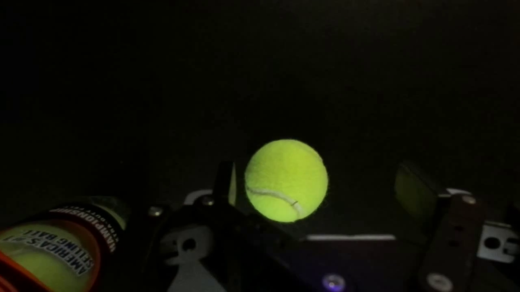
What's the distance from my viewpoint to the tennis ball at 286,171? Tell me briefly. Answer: The tennis ball at 286,171 sits 22.1 cm from the camera.
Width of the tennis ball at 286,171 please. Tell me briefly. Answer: To grasp the tennis ball at 286,171, the gripper must open about 6.5 cm.
